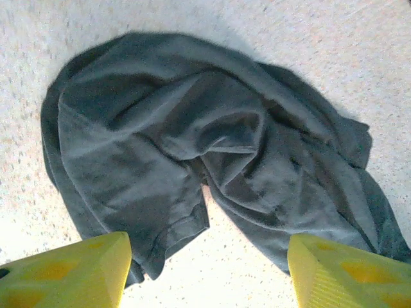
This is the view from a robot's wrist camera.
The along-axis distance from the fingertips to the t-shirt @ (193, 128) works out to 14.9 cm.
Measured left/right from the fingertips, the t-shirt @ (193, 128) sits 1.5 cm left.
